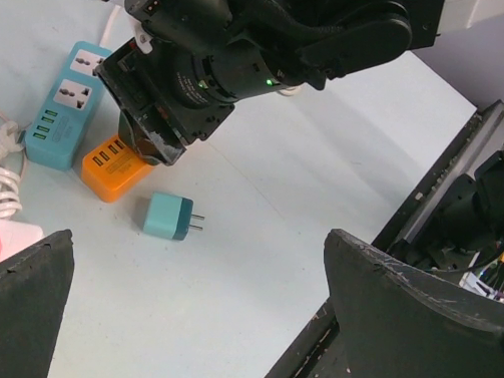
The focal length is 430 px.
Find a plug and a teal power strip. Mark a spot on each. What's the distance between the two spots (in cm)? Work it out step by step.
Plug: pixel (168, 225), depth ≈ 43.7 cm
Teal power strip: pixel (56, 130), depth ≈ 44.7 cm
Offset in the image plane ≈ 15.2 cm
Depth offset = 44.7 - 43.7 = 1.0 cm
Straight-line distance = sqrt(offset in the image plane^2 + depth offset^2) = sqrt(15.2^2 + 1.0^2) = 15.2 cm
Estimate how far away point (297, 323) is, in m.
0.453
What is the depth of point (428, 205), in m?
0.574
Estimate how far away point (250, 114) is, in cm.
56.9
